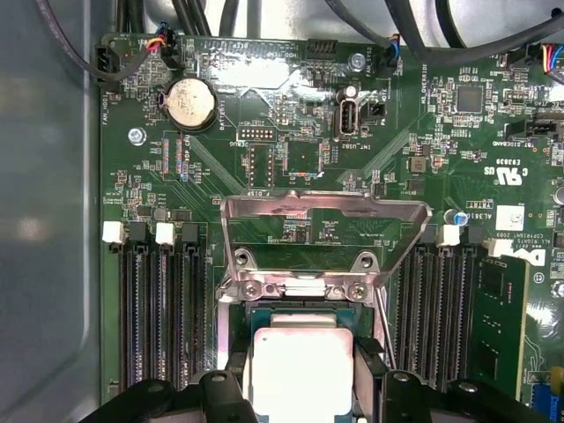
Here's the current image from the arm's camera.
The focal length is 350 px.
est. distance the motherboard at (291, 133) to the surface at (429, 402) - 11.4 centimetres
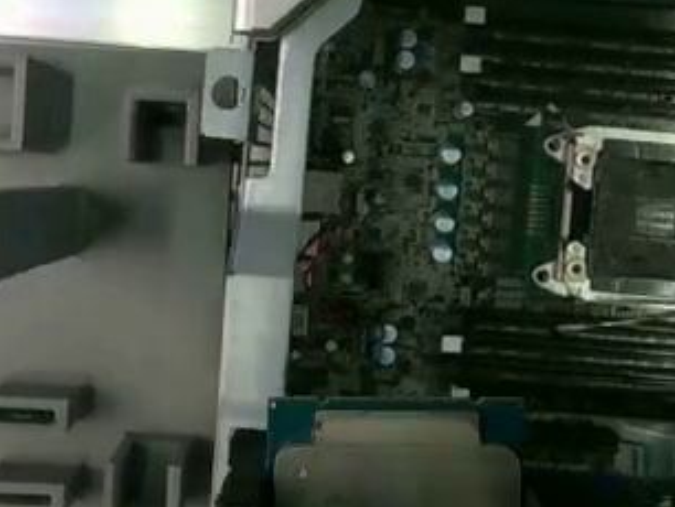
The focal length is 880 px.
est. distance the surface at (395, 252) to the seat at (645, 214) - 10.8 centimetres
